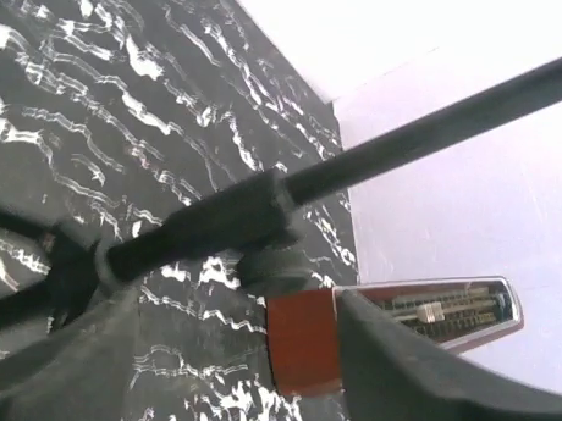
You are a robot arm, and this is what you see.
Prompt: I'm trying to figure out if pixel [557, 134] or pixel [495, 1] is closer to the camera. Which?
[1] pixel [495, 1] [2] pixel [557, 134]
Response: 2

Prompt: I'm trying to figure out if pixel [77, 210] or pixel [11, 242] is closer to the camera. Which?
[1] pixel [11, 242] [2] pixel [77, 210]
Response: 1

Prompt: I'm trying to figure out if pixel [220, 158] or pixel [522, 35] is closer to the camera. Which?
[1] pixel [522, 35] [2] pixel [220, 158]
Response: 2

Prompt: Say whether pixel [550, 321] is located less than 38 centimeters from the camera that shot this.
[1] Yes [2] No
Response: 2

